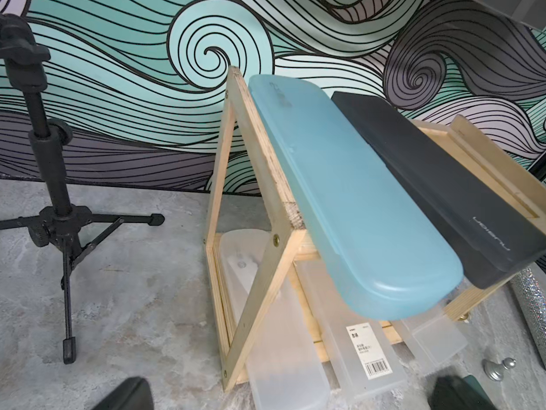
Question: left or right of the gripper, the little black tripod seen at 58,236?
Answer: left

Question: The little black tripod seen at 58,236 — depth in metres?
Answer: 0.284

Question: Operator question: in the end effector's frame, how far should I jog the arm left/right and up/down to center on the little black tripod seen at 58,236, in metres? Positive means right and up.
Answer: -0.224, -0.052

